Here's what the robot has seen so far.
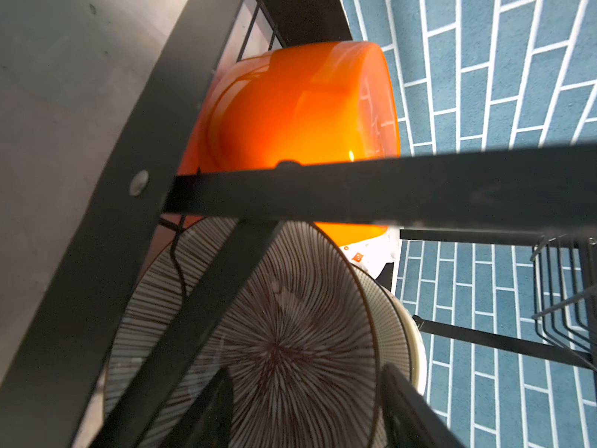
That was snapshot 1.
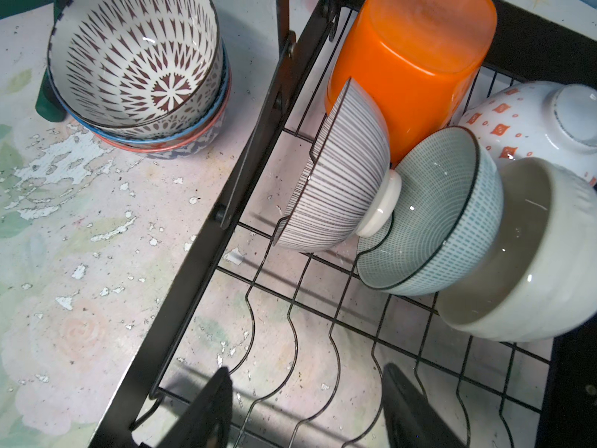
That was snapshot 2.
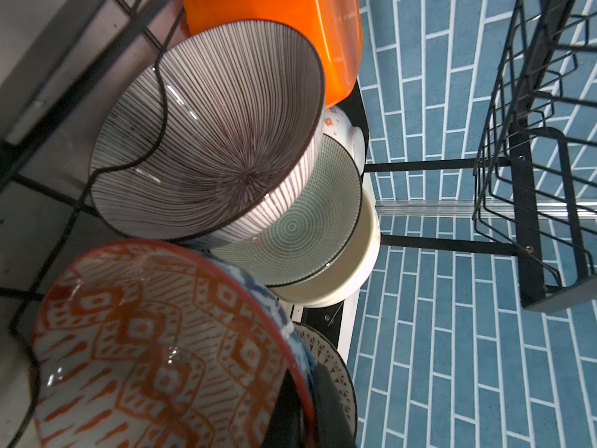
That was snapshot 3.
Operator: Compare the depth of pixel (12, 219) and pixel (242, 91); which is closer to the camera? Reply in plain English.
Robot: Pixel (12, 219), it seems.
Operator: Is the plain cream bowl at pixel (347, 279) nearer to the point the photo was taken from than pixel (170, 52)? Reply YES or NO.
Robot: NO
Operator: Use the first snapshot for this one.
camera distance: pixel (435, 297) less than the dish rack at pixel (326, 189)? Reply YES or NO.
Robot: NO
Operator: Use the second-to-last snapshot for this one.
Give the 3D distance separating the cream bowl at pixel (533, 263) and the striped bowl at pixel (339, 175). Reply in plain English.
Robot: 102mm
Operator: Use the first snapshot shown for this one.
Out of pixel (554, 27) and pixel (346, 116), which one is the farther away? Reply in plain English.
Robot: That would be pixel (554, 27).
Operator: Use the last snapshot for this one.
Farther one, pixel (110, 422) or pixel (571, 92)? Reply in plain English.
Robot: Probably pixel (571, 92).
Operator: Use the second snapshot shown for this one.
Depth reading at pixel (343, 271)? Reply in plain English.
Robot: About 224mm from the camera.
